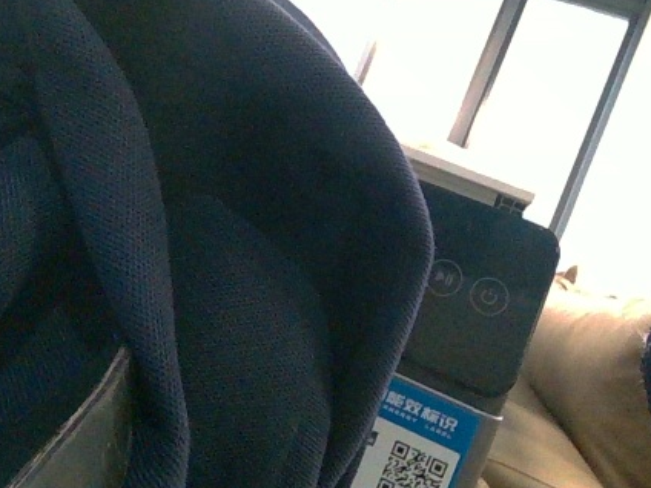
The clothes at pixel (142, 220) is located 4.3 centimetres from the end effector's fingertips.
